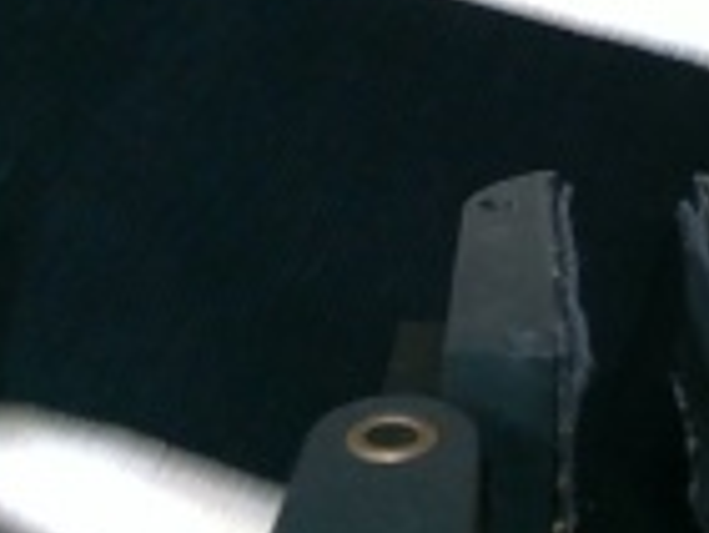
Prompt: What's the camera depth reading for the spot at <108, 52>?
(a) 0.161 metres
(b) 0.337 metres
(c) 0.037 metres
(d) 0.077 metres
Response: a

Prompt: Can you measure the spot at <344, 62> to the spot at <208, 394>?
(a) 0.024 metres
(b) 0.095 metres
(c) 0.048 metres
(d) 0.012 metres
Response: c

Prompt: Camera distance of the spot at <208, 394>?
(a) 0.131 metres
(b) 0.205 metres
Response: a

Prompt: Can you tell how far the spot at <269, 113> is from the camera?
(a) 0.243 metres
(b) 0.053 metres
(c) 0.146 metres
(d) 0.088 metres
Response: c

